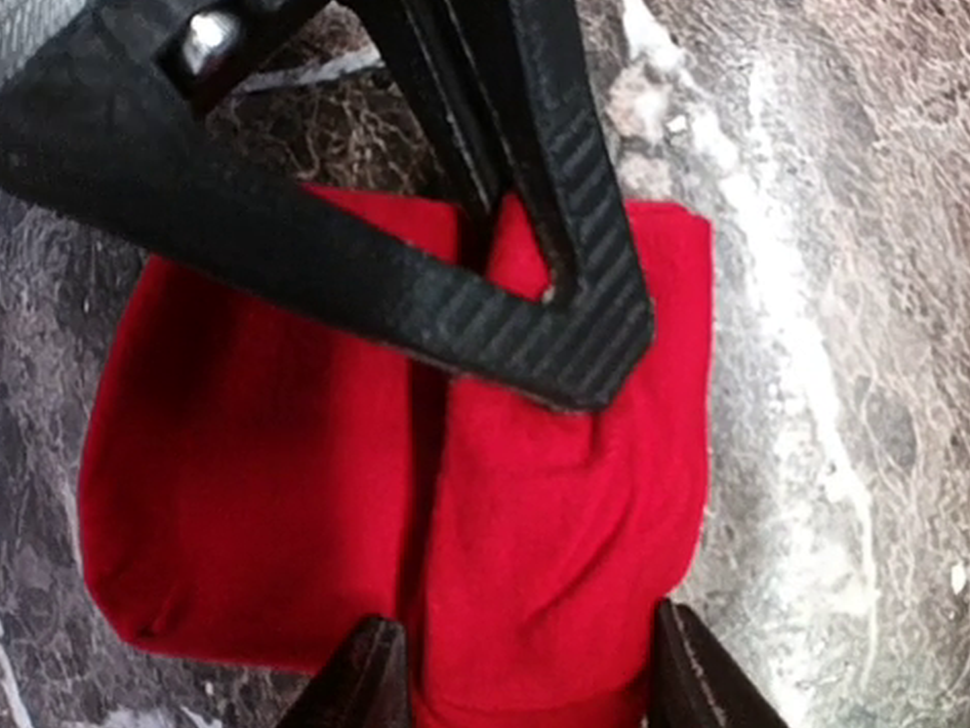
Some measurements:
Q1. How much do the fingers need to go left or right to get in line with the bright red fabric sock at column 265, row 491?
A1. It's 3.9 cm left.

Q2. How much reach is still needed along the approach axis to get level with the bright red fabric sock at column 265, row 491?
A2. Something like 1.6 cm.

